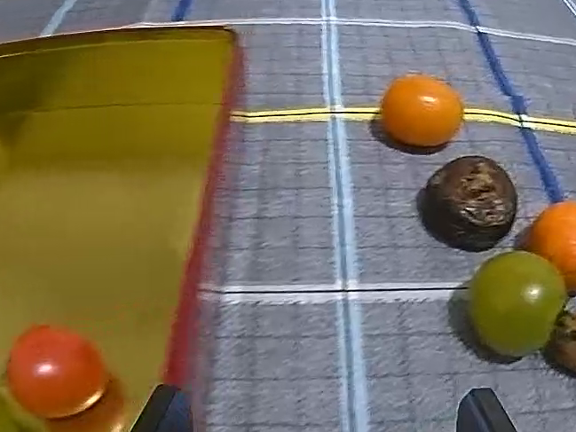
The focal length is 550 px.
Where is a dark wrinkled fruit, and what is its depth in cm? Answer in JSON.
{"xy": [469, 200], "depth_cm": 21.2}
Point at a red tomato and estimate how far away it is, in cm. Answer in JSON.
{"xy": [55, 375], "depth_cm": 15.5}
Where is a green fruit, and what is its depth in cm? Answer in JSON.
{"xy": [514, 291], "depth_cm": 17.3}
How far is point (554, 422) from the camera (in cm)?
17.6
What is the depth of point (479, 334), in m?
0.185
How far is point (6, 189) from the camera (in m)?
0.239
